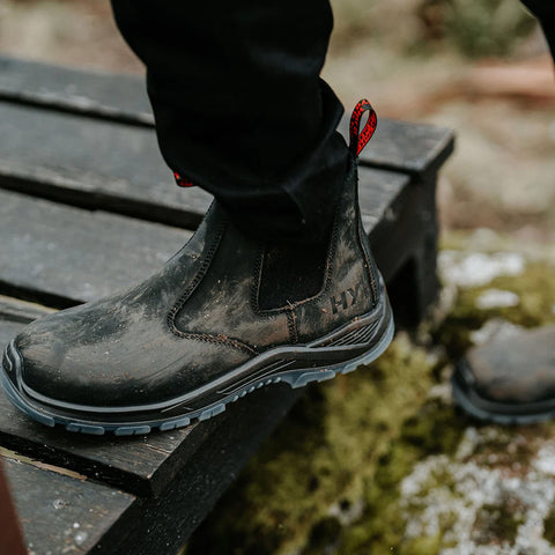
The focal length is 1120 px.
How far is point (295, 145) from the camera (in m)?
0.795
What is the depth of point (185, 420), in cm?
85.0
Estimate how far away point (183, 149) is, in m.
0.804
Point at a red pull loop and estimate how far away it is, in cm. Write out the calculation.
Pixel: (356, 126)
Opposite edges: (355, 155), (367, 101)
Apparent size = √((367 − 355)² + (155 − 101)²) = 55 px
Actual size ≈ 4.3 cm
Distance = focal length × actual size ÷ apparent size = 1120 × 4.3 ÷ 55 = 87.6 cm
